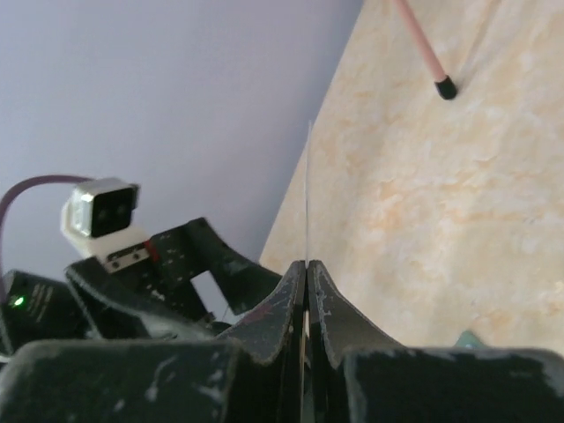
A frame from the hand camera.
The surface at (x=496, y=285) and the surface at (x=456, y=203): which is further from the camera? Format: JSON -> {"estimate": "surface at (x=456, y=203)"}
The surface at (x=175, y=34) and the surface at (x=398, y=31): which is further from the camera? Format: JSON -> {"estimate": "surface at (x=175, y=34)"}
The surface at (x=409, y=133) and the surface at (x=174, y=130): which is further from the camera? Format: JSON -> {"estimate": "surface at (x=174, y=130)"}
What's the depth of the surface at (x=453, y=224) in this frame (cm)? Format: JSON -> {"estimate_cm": 37.8}
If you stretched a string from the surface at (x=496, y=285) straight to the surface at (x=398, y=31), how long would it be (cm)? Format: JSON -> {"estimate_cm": 45.0}
